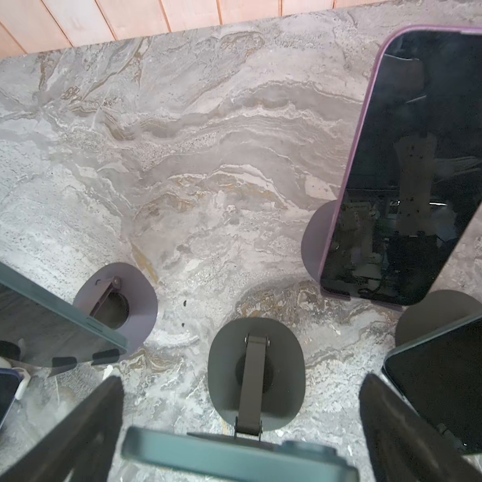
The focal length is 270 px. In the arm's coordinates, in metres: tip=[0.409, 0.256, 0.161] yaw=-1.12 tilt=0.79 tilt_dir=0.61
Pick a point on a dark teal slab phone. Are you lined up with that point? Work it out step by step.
Dark teal slab phone: pixel (236, 459)
Going straight down, the gripper lands at: (262, 355)
Error right in the image ~ 0.003 m
Error up in the image ~ -0.012 m
Image right, in the arm's axes = (cos(yaw), sin(yaw)) = (cos(-1.12), sin(-1.12)) = (0.436, -0.900)
Image up, in the arm's axes = (-sin(yaw), cos(yaw)) = (0.900, 0.436)
Move = error right * image right + error up * image up = 0.003 * (0.436, -0.900) + (-0.012) * (0.900, 0.436) = (-0.009, -0.008) m
Goal = tip + move = (0.409, 0.256) + (-0.009, -0.008) = (0.400, 0.248) m
Length of the move = sqrt((-0.009)**2 + (-0.008)**2) = 0.012 m
Lined up (within 0.02 m)? 0.012 < 0.02, so yes
